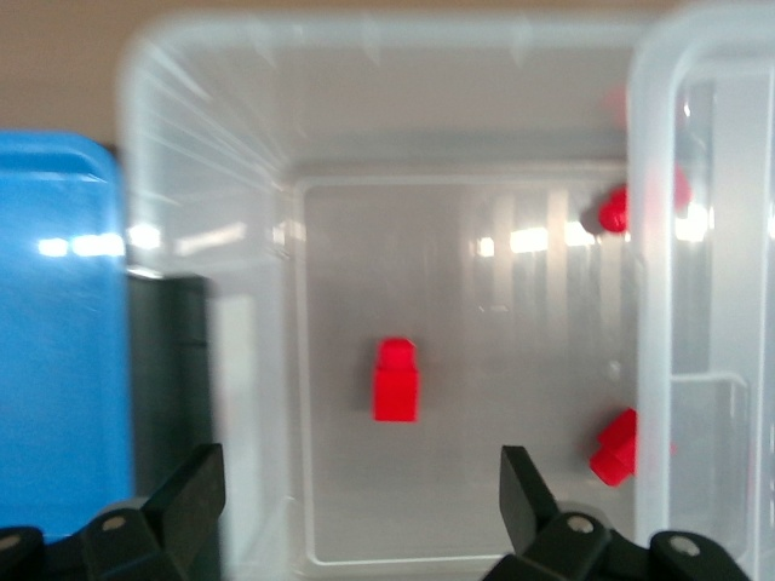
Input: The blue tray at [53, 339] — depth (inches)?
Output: 14.1 in
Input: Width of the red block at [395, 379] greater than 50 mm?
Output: Nope
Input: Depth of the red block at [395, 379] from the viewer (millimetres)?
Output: 332 mm
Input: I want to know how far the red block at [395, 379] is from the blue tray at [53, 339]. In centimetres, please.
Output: 26.5 cm
